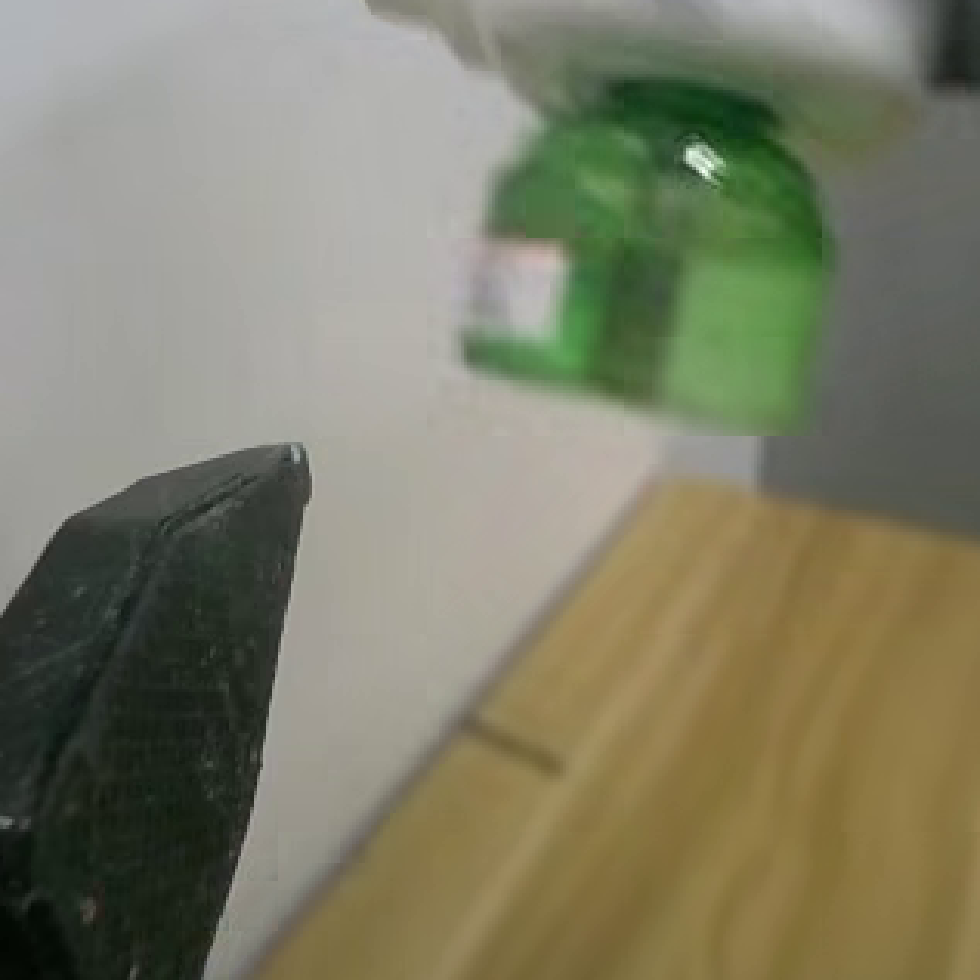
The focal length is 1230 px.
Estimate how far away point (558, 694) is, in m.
0.510
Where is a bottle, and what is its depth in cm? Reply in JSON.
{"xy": [663, 258], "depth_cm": 11.8}
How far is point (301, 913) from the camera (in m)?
0.401
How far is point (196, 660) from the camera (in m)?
0.077
